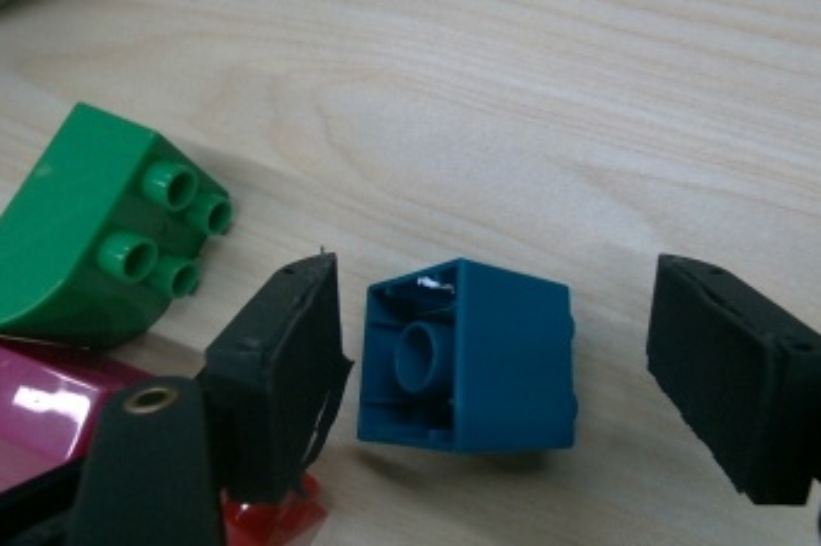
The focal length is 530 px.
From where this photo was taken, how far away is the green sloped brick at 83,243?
9.6 cm.
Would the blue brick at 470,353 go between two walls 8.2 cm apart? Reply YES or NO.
YES.
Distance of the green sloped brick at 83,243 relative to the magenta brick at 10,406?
2.9 cm.
